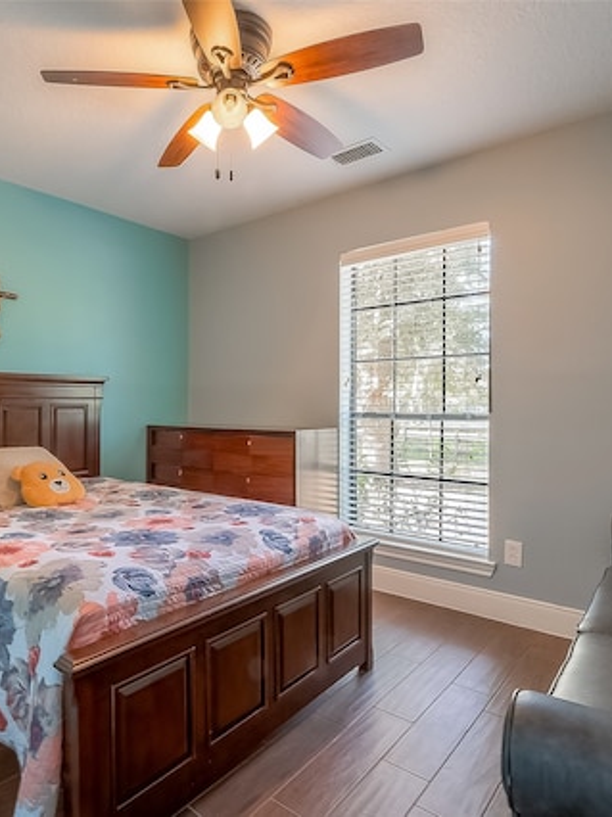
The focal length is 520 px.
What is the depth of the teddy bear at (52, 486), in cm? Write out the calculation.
Edge pixels: (15, 482), (82, 482)
True size ≈ 35.2 cm
Size in pixels = 82 - 15 = 67 px
Distance = focal length × true size / size in pixels = 520 × 35.2 / 67 = 273.2 cm
